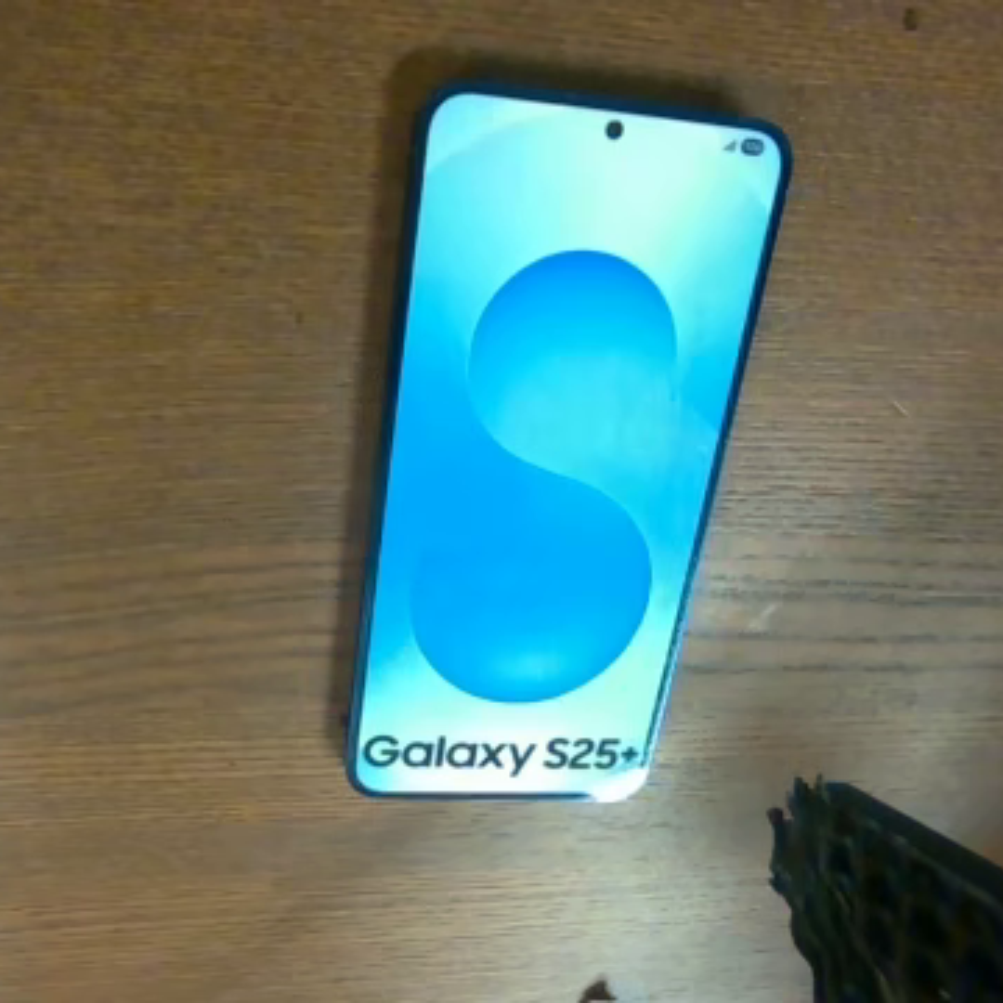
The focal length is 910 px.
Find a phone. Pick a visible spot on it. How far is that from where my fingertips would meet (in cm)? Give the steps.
Where the fingertips would meet: at (373, 823), depth ≈ 9.5 cm
Phone: at (594, 204), depth ≈ 17.7 cm
Forward = object depth − fingertip depth = 17.7 − 9.5 = 8.2 cm
Right of the fingertips ≈ 4.3 cm
Down from the fingertips ≈ -9.2 cm
Straight-line distance = √(forward² + right² + down²) = √(8.2² + 4.3² + (-9.2)²) = 13.1 cm
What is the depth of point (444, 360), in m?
0.184
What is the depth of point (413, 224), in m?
0.174
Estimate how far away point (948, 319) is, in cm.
20.6
